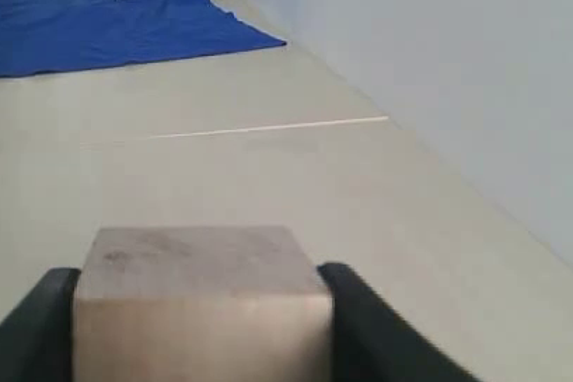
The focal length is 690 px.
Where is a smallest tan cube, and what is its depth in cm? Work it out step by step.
Position in the image: (202, 323)
Edge pixels: (74, 358), (328, 358)
Span in the image = 328 − 74 = 254 px
True span ≈ 3.7 cm
Depth = focal length × true span / span in the image = 690 × 3.7 / 254 = 10.1 cm
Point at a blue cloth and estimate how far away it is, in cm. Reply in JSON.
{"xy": [28, 30], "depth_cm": 121.0}
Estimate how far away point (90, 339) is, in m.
0.099
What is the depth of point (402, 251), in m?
0.577
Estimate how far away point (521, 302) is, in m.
0.516
